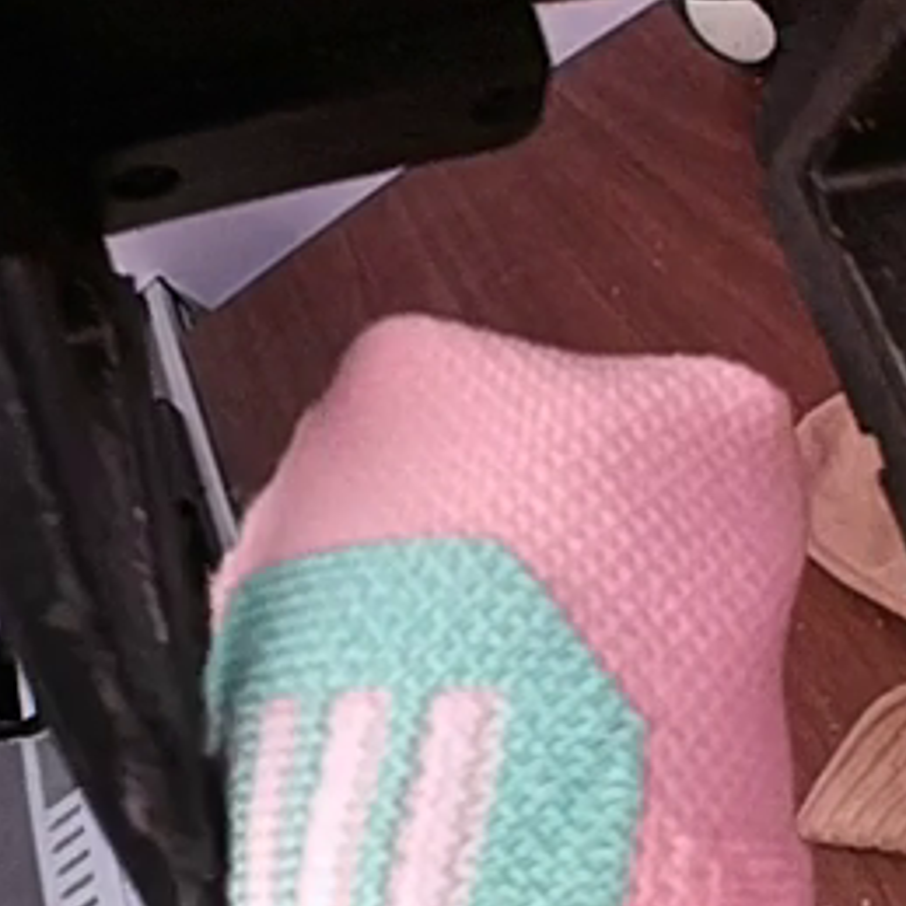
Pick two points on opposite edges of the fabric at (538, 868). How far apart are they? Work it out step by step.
Actual span ≈ 3.8 cm
Opposite edges: (239, 874), (802, 863)
Span in pixels = √((802 - 239)² + (874 - 863)²) = 563 px
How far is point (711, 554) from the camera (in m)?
0.08
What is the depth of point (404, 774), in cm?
7.3
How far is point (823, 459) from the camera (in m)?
0.36
